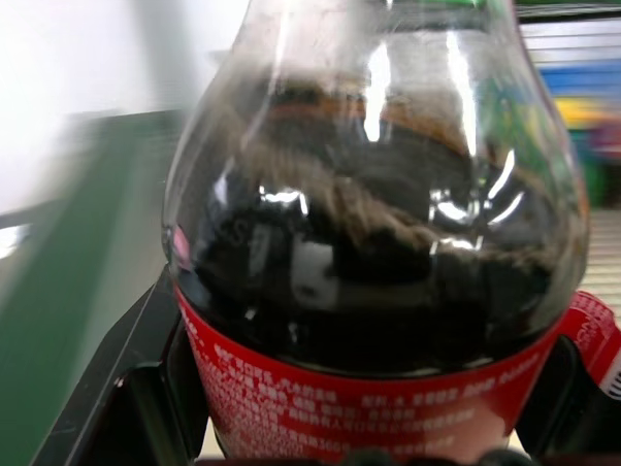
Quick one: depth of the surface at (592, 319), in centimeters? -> 6.4 centimetres.
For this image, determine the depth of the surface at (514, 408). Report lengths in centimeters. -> 6.2 centimetres.
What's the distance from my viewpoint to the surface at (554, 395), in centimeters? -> 6.8 centimetres.
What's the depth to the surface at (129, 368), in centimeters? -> 5.9 centimetres.
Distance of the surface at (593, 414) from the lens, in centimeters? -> 6.2 centimetres.
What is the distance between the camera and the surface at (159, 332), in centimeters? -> 6.5 centimetres.
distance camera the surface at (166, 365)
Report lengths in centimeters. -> 6.2 centimetres.
